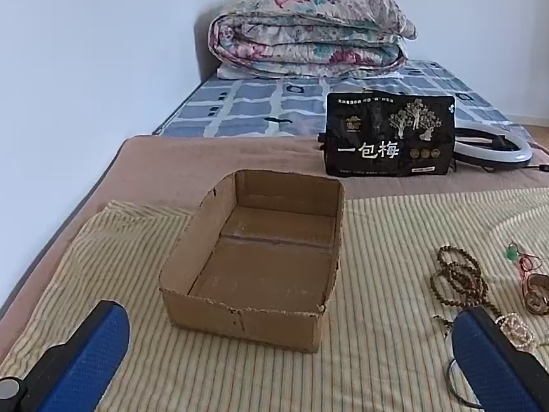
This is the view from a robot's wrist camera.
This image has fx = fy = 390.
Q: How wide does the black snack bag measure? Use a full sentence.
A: The width of the black snack bag is 0.147 metres.
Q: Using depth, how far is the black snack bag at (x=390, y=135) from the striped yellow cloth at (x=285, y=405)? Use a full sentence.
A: The distance of the black snack bag from the striped yellow cloth is about 0.492 metres.
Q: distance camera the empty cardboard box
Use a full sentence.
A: The depth of the empty cardboard box is 0.480 metres.
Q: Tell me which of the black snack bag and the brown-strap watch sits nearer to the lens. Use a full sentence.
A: Of the black snack bag and the brown-strap watch, the one in front from the camera's view is the brown-strap watch.
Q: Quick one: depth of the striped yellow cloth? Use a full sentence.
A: Seen from the camera, the striped yellow cloth lies at a depth of 0.321 metres.
